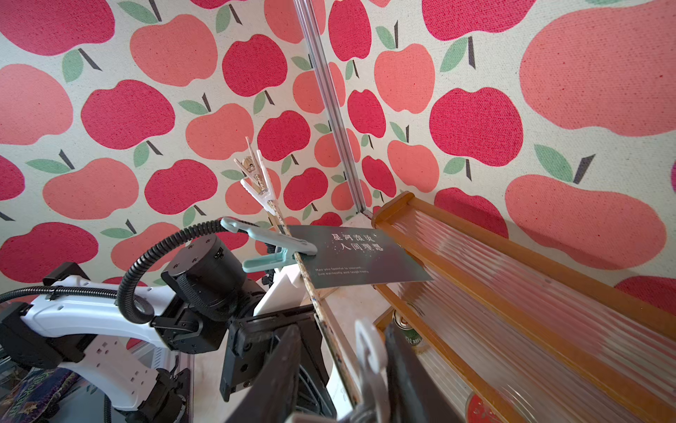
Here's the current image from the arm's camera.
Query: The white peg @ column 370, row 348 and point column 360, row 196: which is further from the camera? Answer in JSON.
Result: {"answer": "point column 360, row 196"}
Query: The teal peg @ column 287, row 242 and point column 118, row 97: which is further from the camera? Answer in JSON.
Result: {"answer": "point column 118, row 97"}
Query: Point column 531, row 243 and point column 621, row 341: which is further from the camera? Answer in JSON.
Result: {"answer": "point column 531, row 243"}
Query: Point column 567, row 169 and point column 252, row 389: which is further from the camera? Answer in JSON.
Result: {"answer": "point column 567, row 169"}
